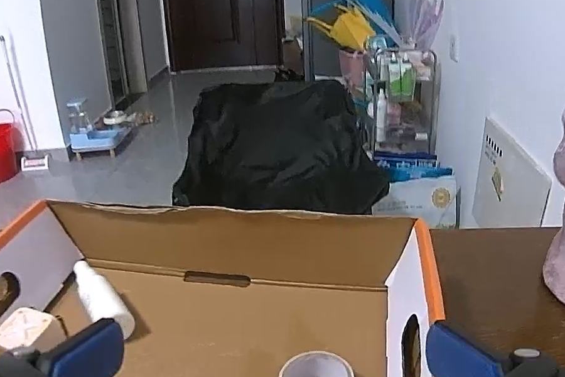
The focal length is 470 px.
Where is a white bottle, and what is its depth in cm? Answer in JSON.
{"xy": [381, 100], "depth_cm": 182.1}
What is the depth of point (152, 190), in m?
2.292
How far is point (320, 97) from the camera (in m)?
1.399
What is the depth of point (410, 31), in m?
2.198
